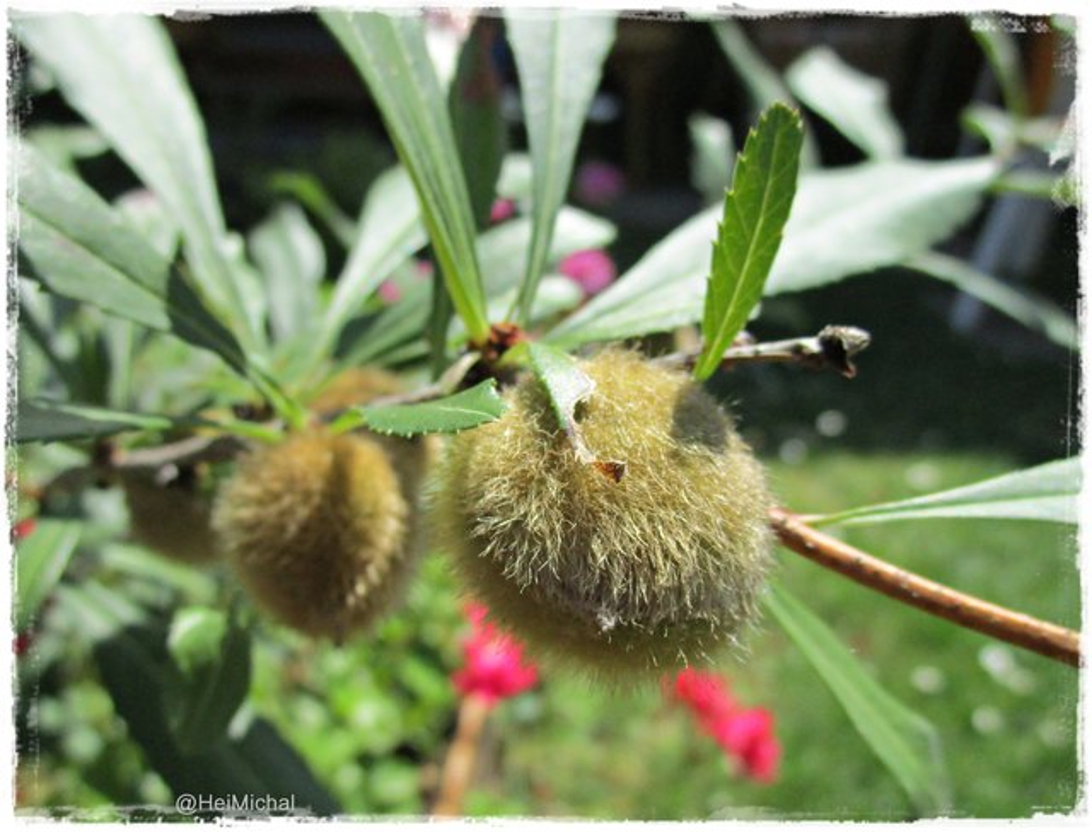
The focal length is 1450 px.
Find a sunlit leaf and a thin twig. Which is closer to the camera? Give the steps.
Sunlit leaf: at (149, 133), depth ≈ 12.0 cm
Thin twig: at (927, 590), depth ≈ 9.7 cm
Depths: 9.7 < 12.0
Closer: thin twig
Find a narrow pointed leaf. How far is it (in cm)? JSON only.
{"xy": [809, 242], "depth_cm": 11.6}
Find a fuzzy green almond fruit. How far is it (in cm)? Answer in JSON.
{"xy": [608, 531], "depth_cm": 9.0}
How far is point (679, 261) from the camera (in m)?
0.11
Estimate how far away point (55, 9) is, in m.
0.12
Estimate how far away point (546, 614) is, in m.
0.09
